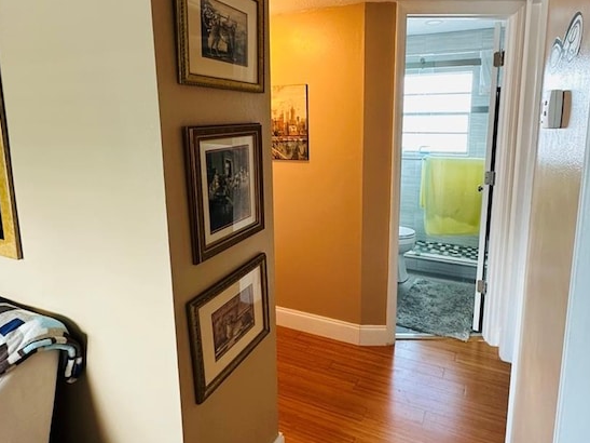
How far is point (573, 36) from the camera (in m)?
0.806
